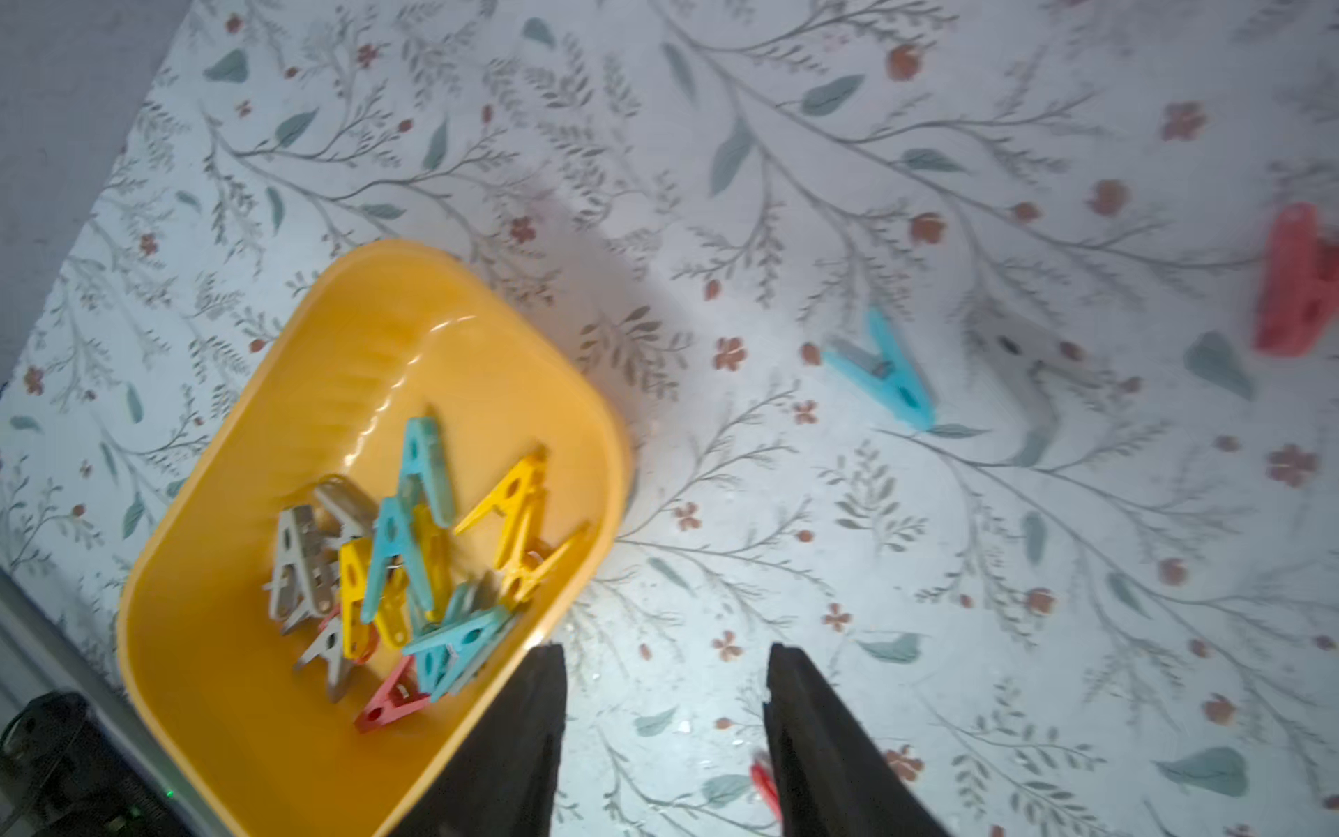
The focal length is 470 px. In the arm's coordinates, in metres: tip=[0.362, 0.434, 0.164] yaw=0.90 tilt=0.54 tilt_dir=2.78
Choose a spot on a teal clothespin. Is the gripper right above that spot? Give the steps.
Teal clothespin: pixel (392, 542)
Going straight down, the gripper lands at: (718, 535)
Error right in the image ≈ -0.159 m
Error up in the image ≈ -0.004 m
Image right, in the arm's axes = (cos(yaw), sin(yaw)) = (cos(0.90), sin(0.90)) = (0.622, 0.783)
Image up, in the arm's axes = (-sin(yaw), cos(yaw)) = (-0.783, 0.622)
Move = error right · image right + error up · image up = -0.159 · (0.622, 0.783) + (-0.004) · (-0.783, 0.622) = (-0.096, -0.127) m
Target = tip + move = (0.362, 0.434) + (-0.096, -0.127) = (0.266, 0.307) m
Length of the move = √((-0.096)² + (-0.127)²) = 0.159 m
Lined up (within 0.02 m)? 0.159 ≥ 0.02, so no
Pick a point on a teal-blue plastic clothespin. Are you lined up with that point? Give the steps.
Teal-blue plastic clothespin: pixel (890, 381)
Going straight down, the gripper lands at: (718, 535)
Error right in the image ≈ 0.078 m
Error up in the image ≈ 0.069 m
Image right, in the arm's axes = (cos(yaw), sin(yaw)) = (cos(0.90), sin(0.90)) = (0.622, 0.783)
Image up, in the arm's axes = (-sin(yaw), cos(yaw)) = (-0.783, 0.622)
Move = error right · image right + error up · image up = 0.078 · (0.622, 0.783) + 0.069 · (-0.783, 0.622) = (-0.006, 0.104) m
Target = tip + move = (0.362, 0.434) + (-0.006, 0.104) = (0.356, 0.538) m
Length of the move = √((-0.006)² + 0.104²) = 0.104 m
Lined up (within 0.02 m)? 0.104 ≥ 0.02, so no
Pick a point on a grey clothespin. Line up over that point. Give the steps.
Grey clothespin: pixel (300, 585)
Going straight down, the gripper lands at: (718, 535)
Error right in the image ≈ -0.228 m
Error up in the image ≈ -0.031 m
Image right, in the arm's axes = (cos(yaw), sin(yaw)) = (cos(0.90), sin(0.90)) = (0.622, 0.783)
Image up, in the arm's axes = (-sin(yaw), cos(yaw)) = (-0.783, 0.622)
Move = error right · image right + error up · image up = -0.228 · (0.622, 0.783) + (-0.031) · (-0.783, 0.622) = (-0.118, -0.198) m
Target = tip + move = (0.362, 0.434) + (-0.118, -0.198) = (0.244, 0.236) m
Length of the move = √((-0.118)² + (-0.198)²) = 0.230 m
Lined up before the move (within 0.02 m)? 0.230 ≥ 0.02, so no
